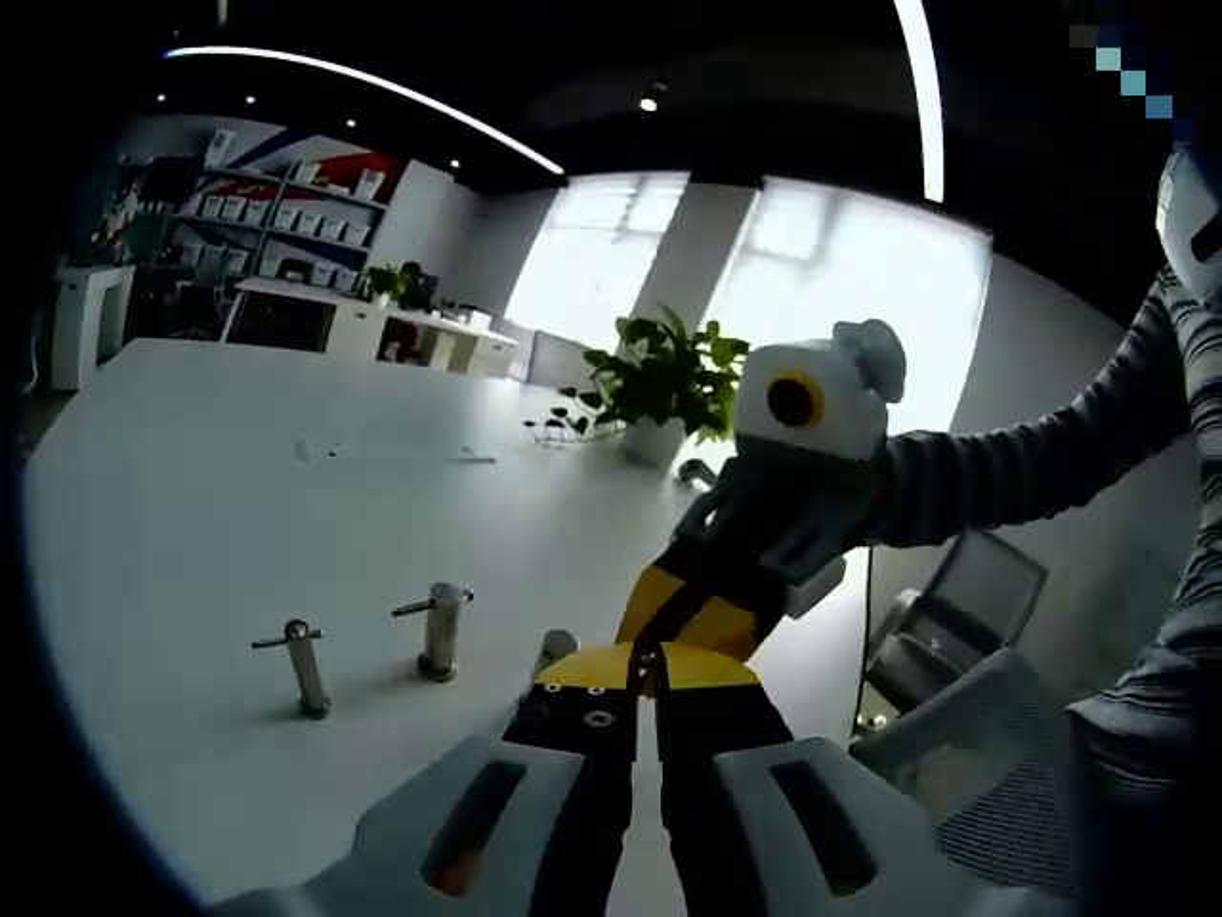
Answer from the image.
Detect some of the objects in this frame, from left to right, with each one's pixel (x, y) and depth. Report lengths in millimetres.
- white desk: [358, 325]; 2094 mm
- white box: [369, 184]; 3109 mm
- green potted plant: [388, 283]; 2461 mm
- metal pin: [436, 663]; 202 mm
- green potted plant: [667, 384]; 842 mm

